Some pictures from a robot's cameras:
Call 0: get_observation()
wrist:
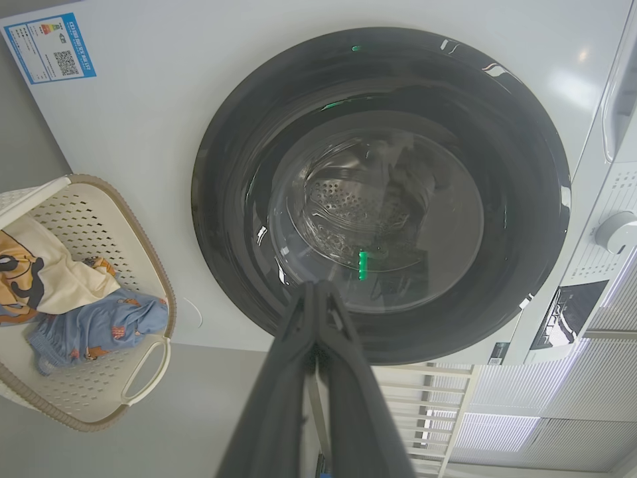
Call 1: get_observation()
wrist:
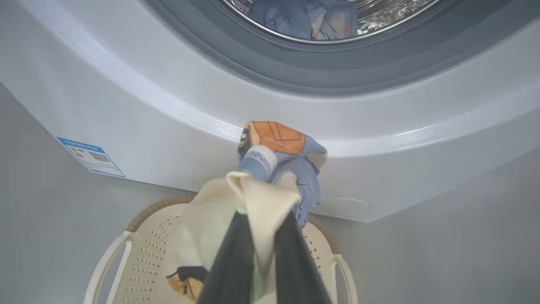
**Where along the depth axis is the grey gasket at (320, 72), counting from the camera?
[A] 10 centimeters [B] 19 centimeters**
B

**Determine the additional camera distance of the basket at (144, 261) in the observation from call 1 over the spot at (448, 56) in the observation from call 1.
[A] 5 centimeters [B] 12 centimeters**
B

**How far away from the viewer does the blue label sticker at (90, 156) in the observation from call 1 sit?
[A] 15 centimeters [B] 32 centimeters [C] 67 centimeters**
B

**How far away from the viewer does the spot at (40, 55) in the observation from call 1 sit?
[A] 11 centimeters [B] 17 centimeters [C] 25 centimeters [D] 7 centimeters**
B

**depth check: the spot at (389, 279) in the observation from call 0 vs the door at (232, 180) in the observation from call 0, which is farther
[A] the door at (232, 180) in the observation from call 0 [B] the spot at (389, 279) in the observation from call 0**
B

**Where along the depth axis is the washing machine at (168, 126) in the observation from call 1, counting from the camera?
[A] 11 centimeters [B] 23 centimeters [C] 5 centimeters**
B

